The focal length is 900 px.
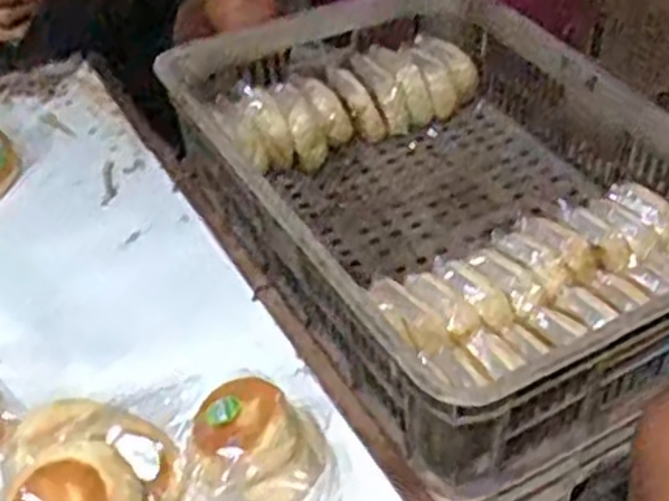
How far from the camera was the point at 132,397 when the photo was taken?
810 mm

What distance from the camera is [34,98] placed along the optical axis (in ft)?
4.148

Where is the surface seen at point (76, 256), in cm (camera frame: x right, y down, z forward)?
(-27.0, 0.8, 99.1)

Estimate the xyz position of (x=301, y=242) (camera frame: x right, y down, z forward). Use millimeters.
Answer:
(-27, -6, 801)

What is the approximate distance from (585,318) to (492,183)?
291 mm

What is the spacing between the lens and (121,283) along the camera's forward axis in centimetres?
95.1

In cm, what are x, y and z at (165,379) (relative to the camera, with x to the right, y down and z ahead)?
(-15.4, 12.0, 84.6)

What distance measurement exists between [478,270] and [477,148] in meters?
0.286

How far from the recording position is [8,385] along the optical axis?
0.840 meters

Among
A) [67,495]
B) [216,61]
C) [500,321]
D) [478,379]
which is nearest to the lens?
[67,495]

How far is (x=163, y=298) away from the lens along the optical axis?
928mm

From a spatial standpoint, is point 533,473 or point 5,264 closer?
point 533,473

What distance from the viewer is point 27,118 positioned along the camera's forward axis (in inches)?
48.37

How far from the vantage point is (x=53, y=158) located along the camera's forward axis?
1149 mm

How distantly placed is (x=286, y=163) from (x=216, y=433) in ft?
1.466

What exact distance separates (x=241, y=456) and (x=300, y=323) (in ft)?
0.655

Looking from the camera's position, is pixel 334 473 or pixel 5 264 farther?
pixel 5 264

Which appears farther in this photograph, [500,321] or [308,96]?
[308,96]

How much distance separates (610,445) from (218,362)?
0.372 m

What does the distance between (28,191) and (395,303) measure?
517mm

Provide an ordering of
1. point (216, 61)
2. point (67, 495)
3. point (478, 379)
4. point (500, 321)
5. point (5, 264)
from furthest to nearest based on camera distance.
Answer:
point (216, 61) → point (5, 264) → point (500, 321) → point (478, 379) → point (67, 495)

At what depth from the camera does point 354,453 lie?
30.20 inches

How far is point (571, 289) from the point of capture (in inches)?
32.05
